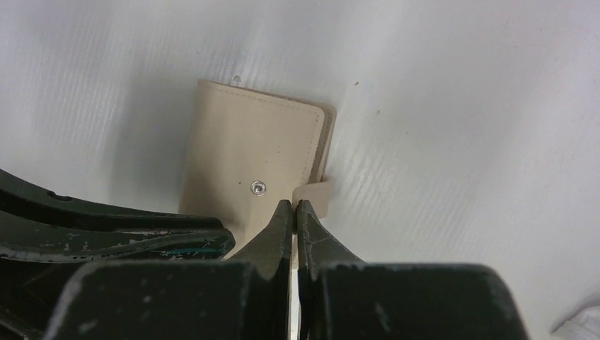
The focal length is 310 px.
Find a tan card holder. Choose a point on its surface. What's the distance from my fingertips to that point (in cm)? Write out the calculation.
Where the fingertips would meet: at (295, 205), depth ≈ 15.0 cm
Tan card holder: at (261, 132), depth ≈ 16.7 cm
Ahead = object depth − fingertip depth = 16.7 − 15.0 = 1.7 cm
Right of the fingertips ≈ -1.9 cm
Down from the fingertips ≈ -3.8 cm
Distance = √(ahead² + right² + down²) = √(1.7² + (-1.9)² + (-3.8)²) = 4.6 cm
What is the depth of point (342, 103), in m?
0.179
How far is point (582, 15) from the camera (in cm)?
16.5
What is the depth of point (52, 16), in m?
0.179
